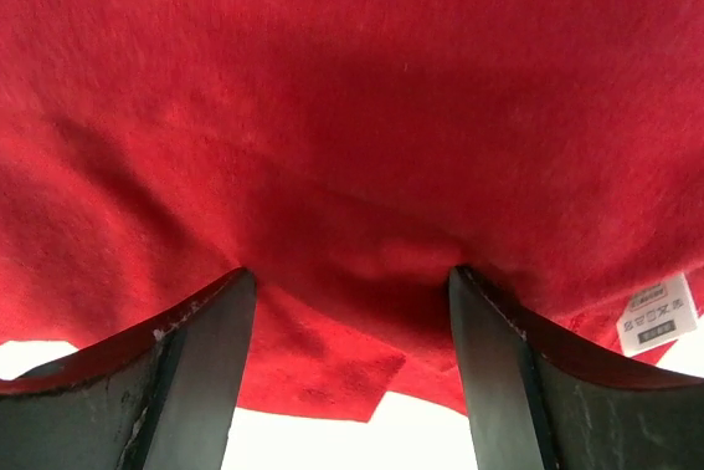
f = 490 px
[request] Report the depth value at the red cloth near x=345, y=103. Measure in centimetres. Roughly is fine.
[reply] roughly 12 centimetres
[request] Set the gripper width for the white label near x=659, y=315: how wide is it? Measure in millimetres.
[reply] roughly 15 millimetres
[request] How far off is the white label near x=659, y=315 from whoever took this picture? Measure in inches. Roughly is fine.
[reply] roughly 5 inches
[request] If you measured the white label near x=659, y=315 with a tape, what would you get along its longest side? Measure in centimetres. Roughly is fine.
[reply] roughly 2 centimetres
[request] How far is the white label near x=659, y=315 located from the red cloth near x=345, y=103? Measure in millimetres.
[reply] roughly 106 millimetres
